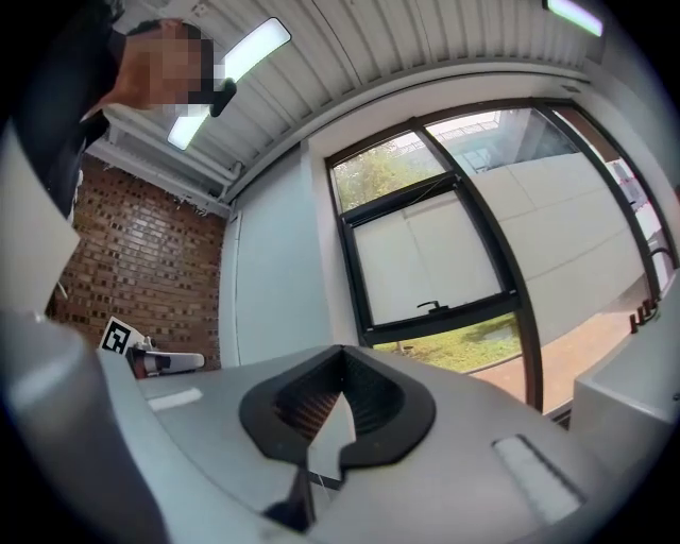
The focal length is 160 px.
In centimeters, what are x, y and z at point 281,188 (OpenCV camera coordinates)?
(-58.0, -69.6, 130.8)

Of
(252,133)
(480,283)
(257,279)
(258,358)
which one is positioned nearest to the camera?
(480,283)

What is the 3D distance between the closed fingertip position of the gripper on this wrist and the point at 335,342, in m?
0.699

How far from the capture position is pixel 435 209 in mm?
980

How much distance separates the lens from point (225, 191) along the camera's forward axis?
148.4 centimetres

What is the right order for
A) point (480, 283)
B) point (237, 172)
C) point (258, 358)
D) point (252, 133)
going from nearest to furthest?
1. point (480, 283)
2. point (258, 358)
3. point (252, 133)
4. point (237, 172)

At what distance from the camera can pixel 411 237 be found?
1.012 m

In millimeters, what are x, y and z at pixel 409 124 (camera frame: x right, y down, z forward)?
(624, -1377, 1204)

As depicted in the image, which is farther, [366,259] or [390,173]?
[390,173]

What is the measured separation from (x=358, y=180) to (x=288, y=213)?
68.8 centimetres

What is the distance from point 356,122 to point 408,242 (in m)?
1.241

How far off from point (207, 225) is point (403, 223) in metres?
2.034

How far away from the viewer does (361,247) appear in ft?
3.753

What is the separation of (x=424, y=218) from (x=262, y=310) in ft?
4.229

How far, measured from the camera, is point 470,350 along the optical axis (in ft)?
2.331

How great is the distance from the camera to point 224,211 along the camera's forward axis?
1739 mm

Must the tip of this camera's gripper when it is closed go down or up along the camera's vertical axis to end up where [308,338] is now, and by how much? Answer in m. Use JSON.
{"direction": "down", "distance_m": 0.343}

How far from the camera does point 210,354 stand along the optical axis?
1.138 m

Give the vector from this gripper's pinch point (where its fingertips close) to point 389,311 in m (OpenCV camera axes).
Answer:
(0.278, 0.231, 0.843)

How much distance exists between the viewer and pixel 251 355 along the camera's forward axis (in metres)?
1.008

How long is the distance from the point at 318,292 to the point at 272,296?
15.98 inches

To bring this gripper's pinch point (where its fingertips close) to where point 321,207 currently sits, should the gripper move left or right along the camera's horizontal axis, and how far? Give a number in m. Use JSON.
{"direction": "left", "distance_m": 0.159}

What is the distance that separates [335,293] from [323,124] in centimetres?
153.7

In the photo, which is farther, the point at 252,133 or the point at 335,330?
the point at 252,133

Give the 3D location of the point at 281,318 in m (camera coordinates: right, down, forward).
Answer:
(-0.405, 0.330, 0.943)

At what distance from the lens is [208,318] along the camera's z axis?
1.250 m

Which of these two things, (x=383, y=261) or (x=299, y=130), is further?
(x=299, y=130)
